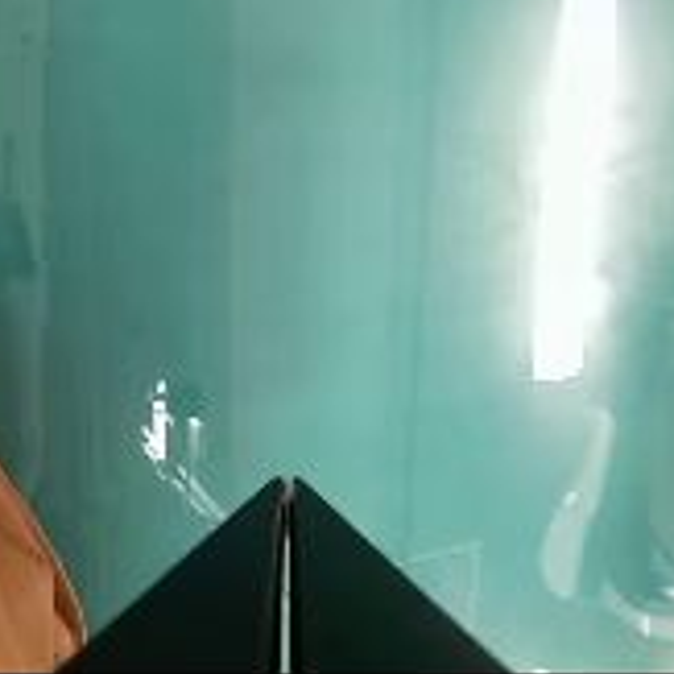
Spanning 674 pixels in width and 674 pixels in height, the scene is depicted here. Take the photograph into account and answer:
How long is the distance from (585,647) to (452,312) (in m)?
0.167

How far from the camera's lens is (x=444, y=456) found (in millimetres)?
349

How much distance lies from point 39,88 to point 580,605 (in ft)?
0.939

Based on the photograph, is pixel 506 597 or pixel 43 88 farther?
pixel 506 597

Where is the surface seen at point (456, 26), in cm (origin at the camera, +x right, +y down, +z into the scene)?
(3.7, -9.5, 30.7)

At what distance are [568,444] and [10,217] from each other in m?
0.221

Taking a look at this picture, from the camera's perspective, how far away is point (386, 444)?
336 mm

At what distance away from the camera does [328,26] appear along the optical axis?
0.287 meters

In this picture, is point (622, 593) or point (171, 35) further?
point (622, 593)

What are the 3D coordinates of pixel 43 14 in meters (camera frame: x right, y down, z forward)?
(-0.074, -0.082, 0.249)

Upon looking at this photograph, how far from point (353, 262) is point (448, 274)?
37 millimetres

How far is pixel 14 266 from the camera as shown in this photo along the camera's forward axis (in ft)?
0.856

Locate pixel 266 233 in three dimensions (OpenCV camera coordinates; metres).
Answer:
(-0.021, -0.031, 0.294)

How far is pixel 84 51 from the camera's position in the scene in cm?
25.6

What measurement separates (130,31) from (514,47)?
125 millimetres

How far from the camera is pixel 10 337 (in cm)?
26.5

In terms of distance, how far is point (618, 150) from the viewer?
0.348 metres

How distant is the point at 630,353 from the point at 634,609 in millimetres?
115

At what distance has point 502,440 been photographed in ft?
1.181

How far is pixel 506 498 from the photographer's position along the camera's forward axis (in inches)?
14.51
